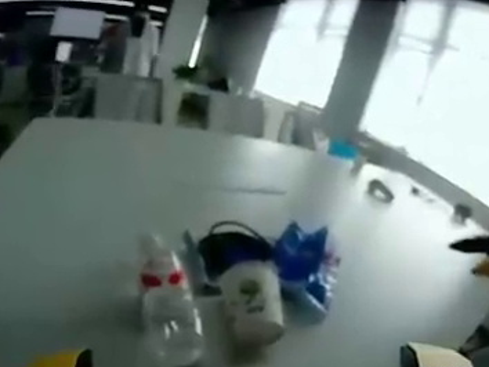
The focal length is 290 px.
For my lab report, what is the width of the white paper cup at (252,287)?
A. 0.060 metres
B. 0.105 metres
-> A. 0.060 metres
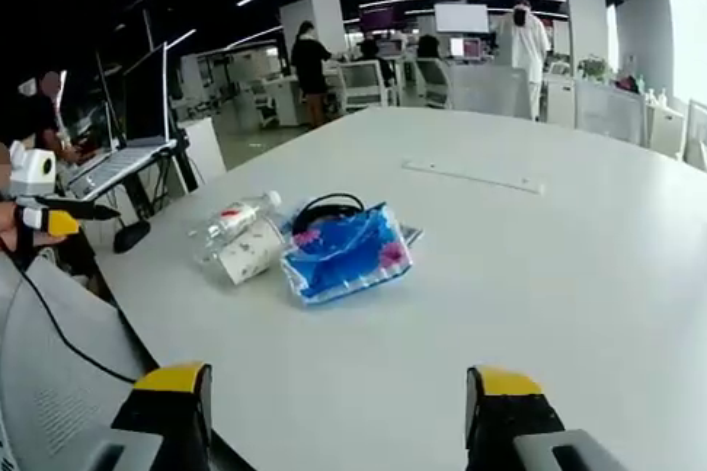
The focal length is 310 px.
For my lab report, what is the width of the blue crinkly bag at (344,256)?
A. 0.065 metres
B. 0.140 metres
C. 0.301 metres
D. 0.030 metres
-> B. 0.140 metres
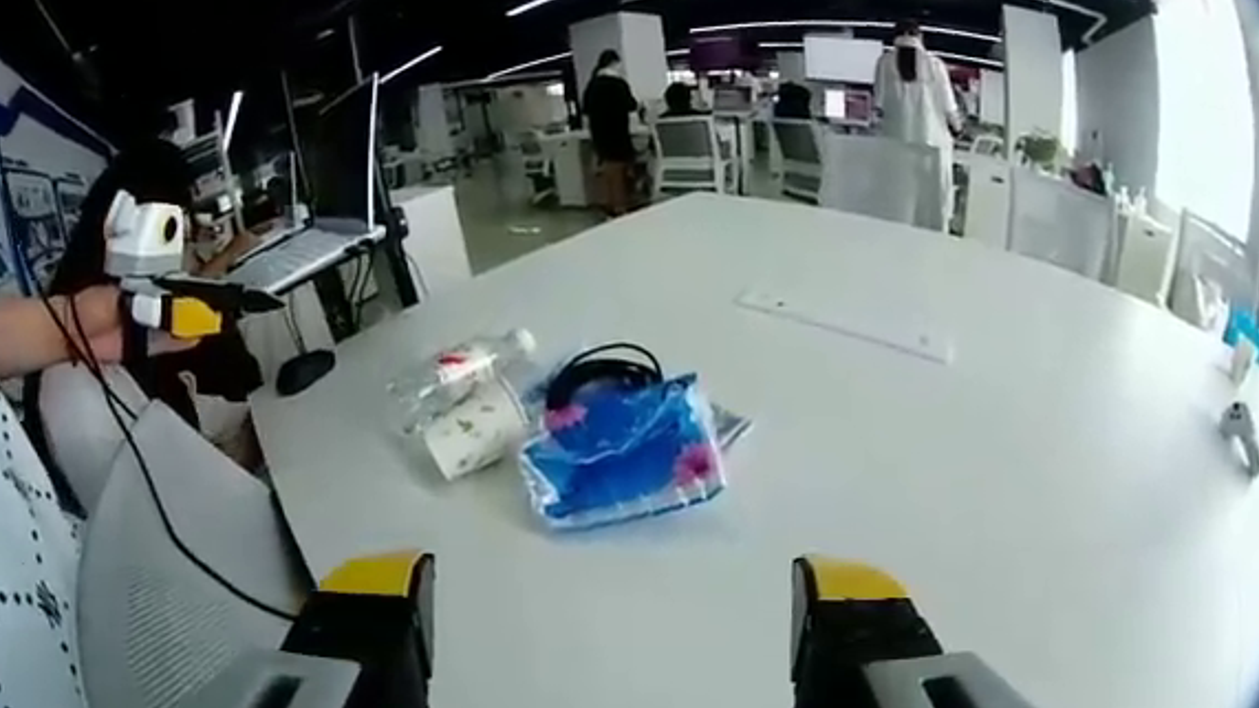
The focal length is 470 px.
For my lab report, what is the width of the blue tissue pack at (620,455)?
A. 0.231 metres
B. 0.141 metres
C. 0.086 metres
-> B. 0.141 metres
